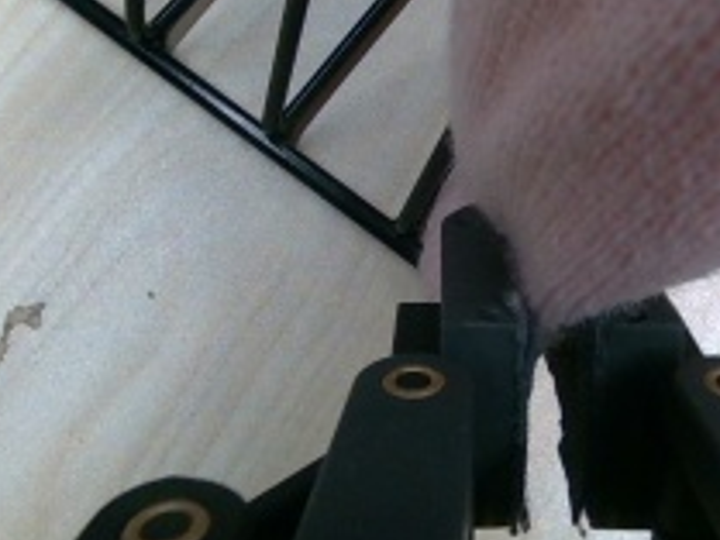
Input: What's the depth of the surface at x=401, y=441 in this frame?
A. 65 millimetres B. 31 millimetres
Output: A.
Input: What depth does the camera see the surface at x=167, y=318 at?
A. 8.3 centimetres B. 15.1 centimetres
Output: B.
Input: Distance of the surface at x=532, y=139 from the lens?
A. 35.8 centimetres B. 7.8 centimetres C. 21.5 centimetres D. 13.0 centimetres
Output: B.
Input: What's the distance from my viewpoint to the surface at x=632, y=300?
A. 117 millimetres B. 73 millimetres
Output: B.
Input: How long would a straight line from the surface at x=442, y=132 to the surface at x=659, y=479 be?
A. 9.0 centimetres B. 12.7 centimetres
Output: A.
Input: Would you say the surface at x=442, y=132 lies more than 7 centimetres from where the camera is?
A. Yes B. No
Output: A.
